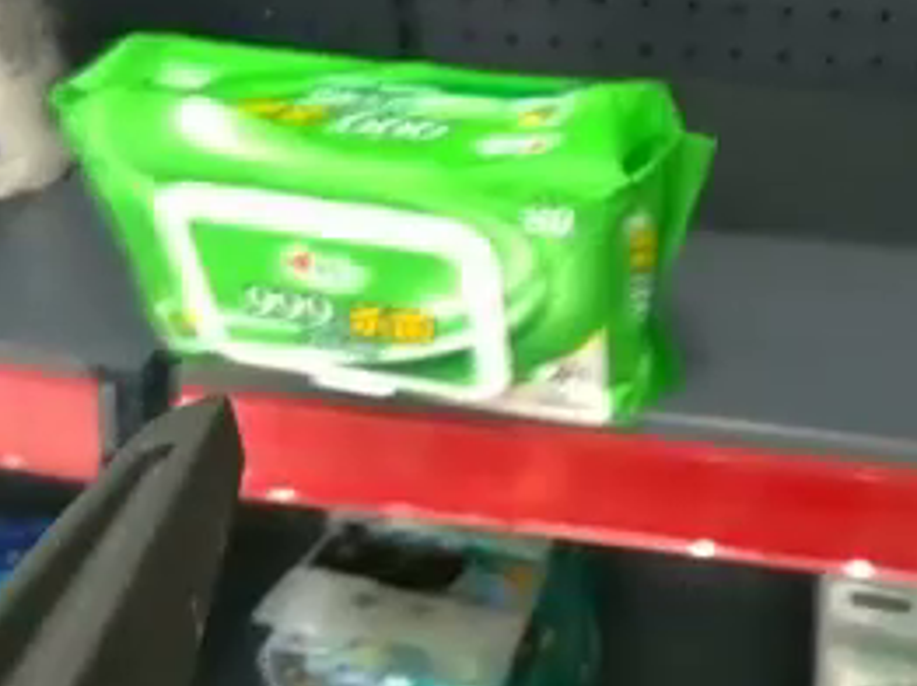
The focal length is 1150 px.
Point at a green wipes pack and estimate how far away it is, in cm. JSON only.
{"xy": [386, 218], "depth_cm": 37.0}
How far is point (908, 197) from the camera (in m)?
0.525
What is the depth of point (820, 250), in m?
0.494
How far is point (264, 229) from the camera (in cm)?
39.2
